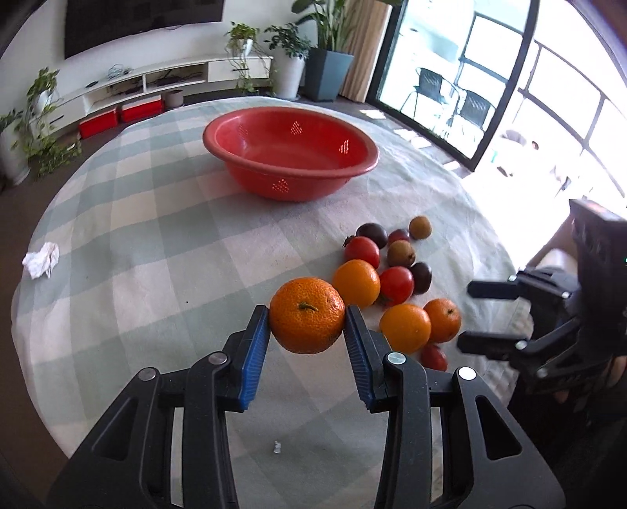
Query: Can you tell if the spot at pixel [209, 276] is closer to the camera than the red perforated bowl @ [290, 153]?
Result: Yep
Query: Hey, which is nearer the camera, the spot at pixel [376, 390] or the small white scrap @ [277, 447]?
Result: The spot at pixel [376, 390]
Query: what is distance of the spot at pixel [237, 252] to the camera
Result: 0.208 metres
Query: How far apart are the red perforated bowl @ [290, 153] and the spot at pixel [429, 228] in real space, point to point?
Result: 0.213 metres
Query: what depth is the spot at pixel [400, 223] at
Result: 0.276 metres
